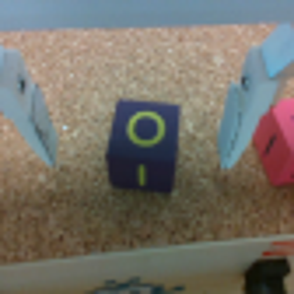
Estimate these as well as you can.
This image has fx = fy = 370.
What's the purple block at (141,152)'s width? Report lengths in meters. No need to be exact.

approx. 0.03 m

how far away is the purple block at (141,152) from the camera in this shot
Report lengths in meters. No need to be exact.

approx. 0.18 m

